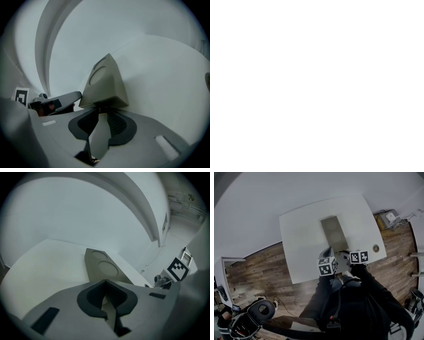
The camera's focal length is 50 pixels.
Query: The box at [105, 81] — depth in cm?
Result: 12 centimetres
Query: Pixel [118, 98] — depth in cm?
Result: 7 centimetres
Query: Pixel [92, 57] — depth in cm?
Result: 46 centimetres
Query: Pixel [126, 107] — depth in cm?
Result: 11 centimetres
Query: Pixel [90, 68] — depth in cm?
Result: 55 centimetres
Query: Pixel [90, 109] — depth in cm?
Result: 9 centimetres
Query: Which is the far one, pixel [90, 47] or pixel [80, 84]?
Result: pixel [80, 84]
Query: Roughly how far is pixel [90, 109] from the box at [105, 81] in the actual scene in cm?
Result: 7 centimetres
